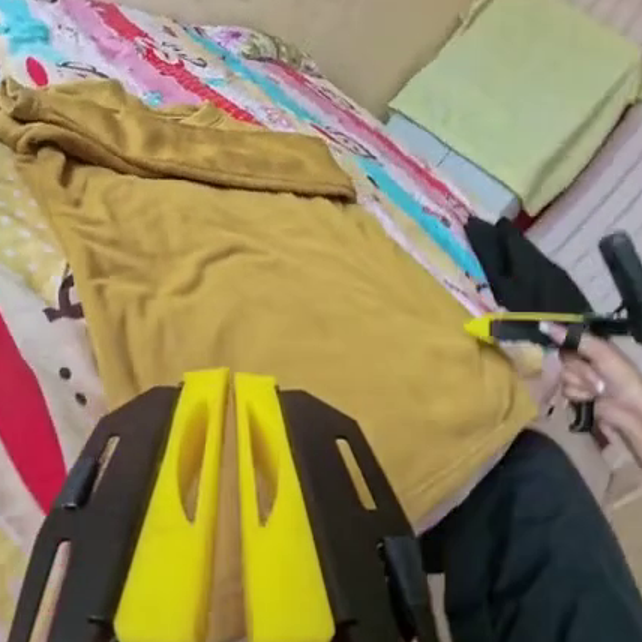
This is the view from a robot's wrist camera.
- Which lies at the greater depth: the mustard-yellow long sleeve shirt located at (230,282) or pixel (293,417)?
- the mustard-yellow long sleeve shirt located at (230,282)
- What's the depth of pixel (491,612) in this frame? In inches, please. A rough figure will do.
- 15 inches
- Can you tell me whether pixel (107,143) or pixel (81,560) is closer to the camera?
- pixel (81,560)
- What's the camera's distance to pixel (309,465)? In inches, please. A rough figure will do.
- 4 inches
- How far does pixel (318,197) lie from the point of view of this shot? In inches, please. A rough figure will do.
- 23 inches
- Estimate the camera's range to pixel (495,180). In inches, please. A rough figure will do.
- 82 inches
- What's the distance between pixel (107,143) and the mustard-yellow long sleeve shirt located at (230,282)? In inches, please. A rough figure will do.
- 8 inches
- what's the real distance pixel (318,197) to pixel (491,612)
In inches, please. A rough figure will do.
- 22 inches
